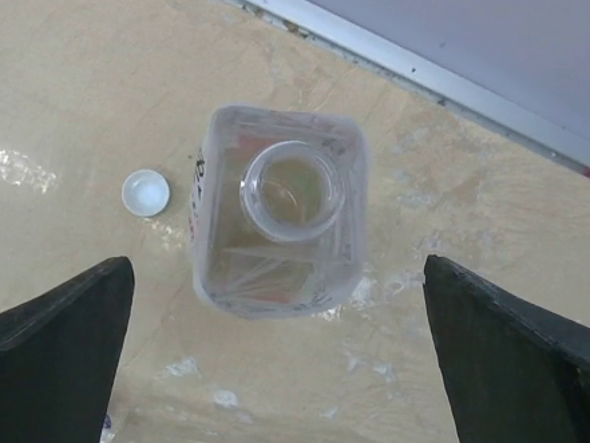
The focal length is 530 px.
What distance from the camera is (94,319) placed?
119 mm

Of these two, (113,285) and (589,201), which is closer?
(113,285)

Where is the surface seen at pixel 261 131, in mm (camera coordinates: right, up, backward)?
(-12, 33, -194)

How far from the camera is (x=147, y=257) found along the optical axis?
1.178 ft

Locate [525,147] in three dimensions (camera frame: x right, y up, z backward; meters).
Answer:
(0.186, 0.060, -0.426)

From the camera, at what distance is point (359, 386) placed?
14.92 inches

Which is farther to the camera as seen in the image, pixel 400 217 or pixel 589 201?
pixel 589 201

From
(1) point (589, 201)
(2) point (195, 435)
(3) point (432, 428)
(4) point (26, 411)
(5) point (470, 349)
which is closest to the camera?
(4) point (26, 411)

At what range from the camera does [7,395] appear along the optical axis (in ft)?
0.27

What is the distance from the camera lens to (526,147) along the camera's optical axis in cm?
42.7

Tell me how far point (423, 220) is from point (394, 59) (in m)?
0.13

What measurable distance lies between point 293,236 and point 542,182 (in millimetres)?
314

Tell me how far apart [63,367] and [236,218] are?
0.10 meters

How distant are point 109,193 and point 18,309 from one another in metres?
0.27

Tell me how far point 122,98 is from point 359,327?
23.3cm

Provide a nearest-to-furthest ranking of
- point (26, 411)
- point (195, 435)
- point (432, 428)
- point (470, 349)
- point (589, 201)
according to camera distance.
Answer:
1. point (26, 411)
2. point (470, 349)
3. point (195, 435)
4. point (432, 428)
5. point (589, 201)

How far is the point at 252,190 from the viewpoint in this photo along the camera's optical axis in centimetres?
16.2

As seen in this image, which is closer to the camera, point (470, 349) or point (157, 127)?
point (470, 349)

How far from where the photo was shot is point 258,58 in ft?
1.24

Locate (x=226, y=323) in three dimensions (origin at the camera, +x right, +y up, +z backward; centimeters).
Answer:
(-4.7, -7.0, -36.6)

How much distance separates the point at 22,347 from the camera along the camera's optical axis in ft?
0.28

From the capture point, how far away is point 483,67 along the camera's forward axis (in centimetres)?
39.1

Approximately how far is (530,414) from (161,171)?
31.3 cm
